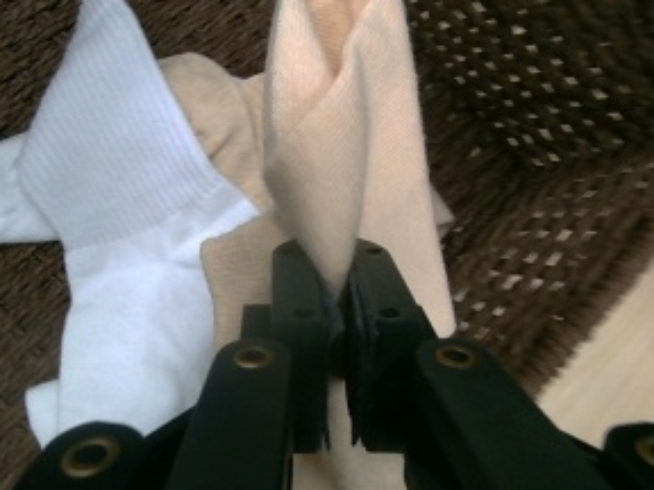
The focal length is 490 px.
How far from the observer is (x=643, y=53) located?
0.636ft

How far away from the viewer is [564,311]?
0.16 m

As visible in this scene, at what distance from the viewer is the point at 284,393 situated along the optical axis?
0.06m

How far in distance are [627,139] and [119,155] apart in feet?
0.70

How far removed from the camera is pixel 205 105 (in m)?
0.20

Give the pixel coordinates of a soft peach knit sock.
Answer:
(355, 146)

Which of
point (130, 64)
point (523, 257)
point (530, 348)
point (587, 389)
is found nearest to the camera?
point (530, 348)

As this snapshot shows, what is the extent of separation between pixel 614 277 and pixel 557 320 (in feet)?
0.07

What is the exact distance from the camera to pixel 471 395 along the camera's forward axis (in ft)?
0.21

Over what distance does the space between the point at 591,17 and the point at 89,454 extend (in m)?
0.22

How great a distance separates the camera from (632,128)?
0.720 feet

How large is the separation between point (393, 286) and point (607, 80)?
0.17m

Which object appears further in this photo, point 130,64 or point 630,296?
point 630,296

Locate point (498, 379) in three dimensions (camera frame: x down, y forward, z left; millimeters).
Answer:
(18, 68, -23)

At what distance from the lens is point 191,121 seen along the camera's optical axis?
19.8cm

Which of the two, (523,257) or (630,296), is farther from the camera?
(630,296)

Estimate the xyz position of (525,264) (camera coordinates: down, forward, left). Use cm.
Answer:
(0.8, 20.3, -7.8)

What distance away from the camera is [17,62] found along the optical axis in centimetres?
20.5
